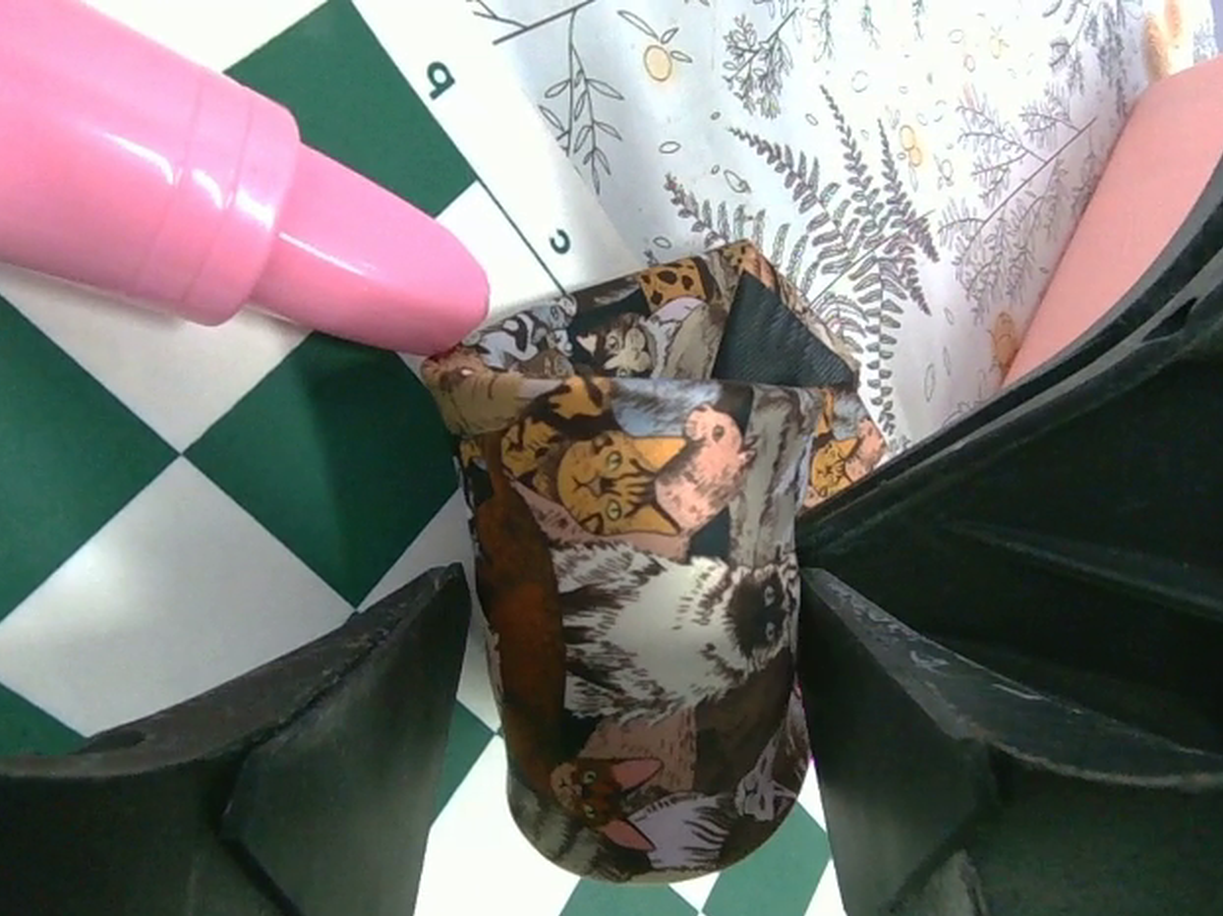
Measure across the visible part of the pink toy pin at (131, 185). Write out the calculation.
True span ≈ 3.0 cm
Edges: (99, 289), (174, 53)
Apparent span = √((174 − 99)² + (289 − 53)²) = 248 px
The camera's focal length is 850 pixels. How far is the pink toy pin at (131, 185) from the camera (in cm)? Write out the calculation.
Depth = focal length × true span / apparent span = 850 × 3.0 / 248 = 10.3 cm
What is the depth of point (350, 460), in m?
0.142
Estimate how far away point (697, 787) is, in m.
0.111
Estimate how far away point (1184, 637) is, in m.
0.127
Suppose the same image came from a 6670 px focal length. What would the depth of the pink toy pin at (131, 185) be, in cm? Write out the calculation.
Depth = focal length × true span / apparent span = 6670 × 3.0 / 248 = 80.7 cm
